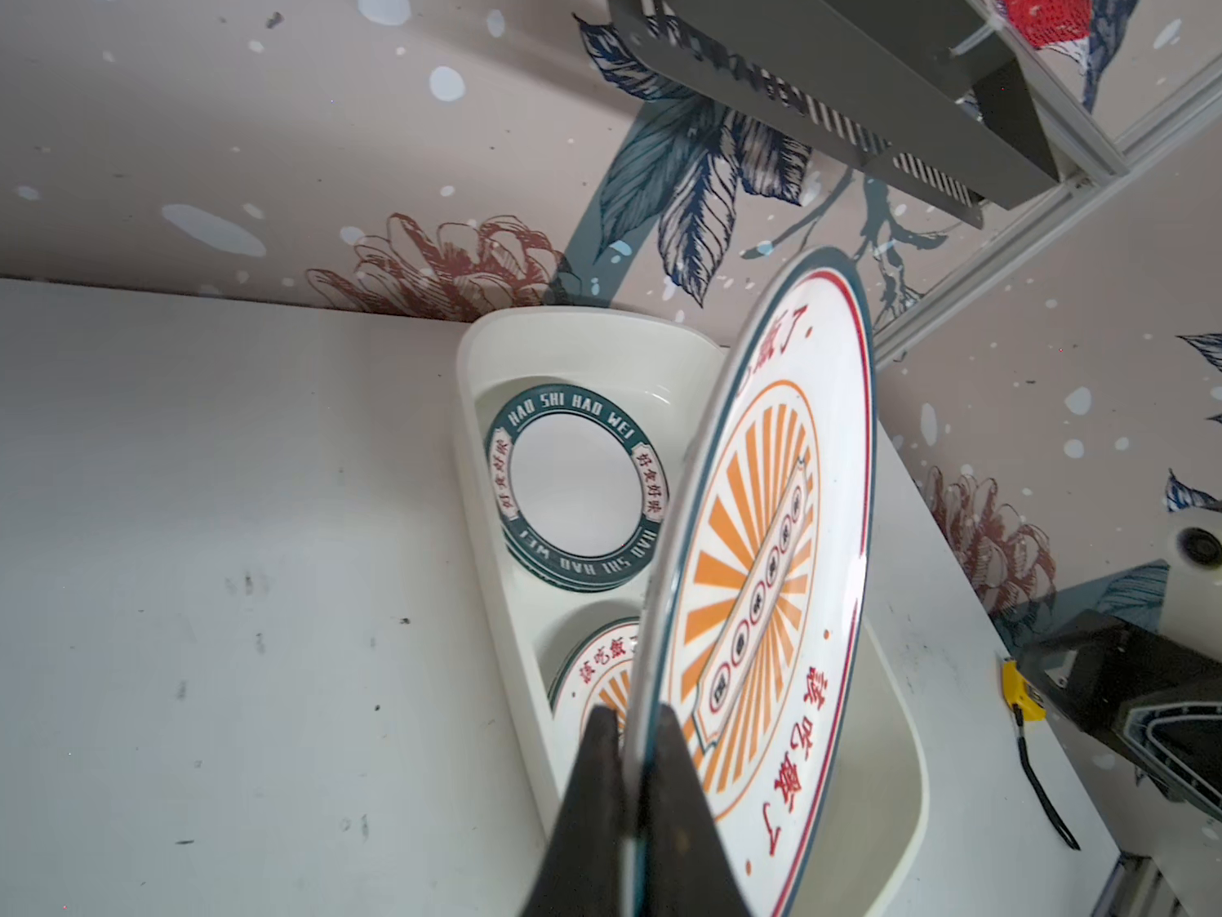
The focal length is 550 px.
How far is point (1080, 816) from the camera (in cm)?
67.0
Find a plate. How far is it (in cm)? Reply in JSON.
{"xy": [575, 465], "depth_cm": 50.2}
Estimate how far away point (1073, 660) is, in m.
0.324
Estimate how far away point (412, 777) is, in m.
0.339
